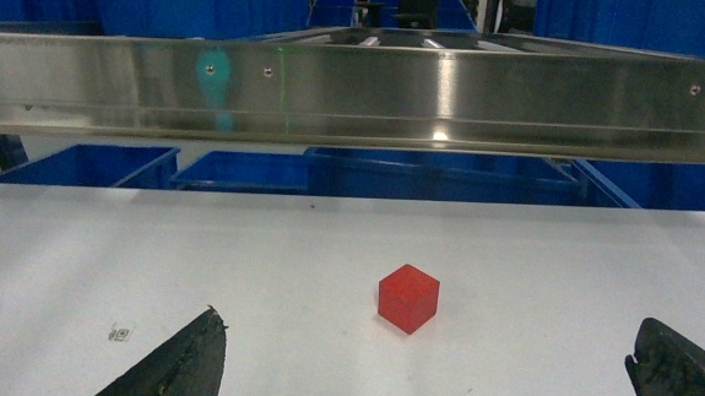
[request] from the fingertips, is the magnetic block at pixel column 408, row 297 under 5 inches away
Return a boolean.
[reply] False
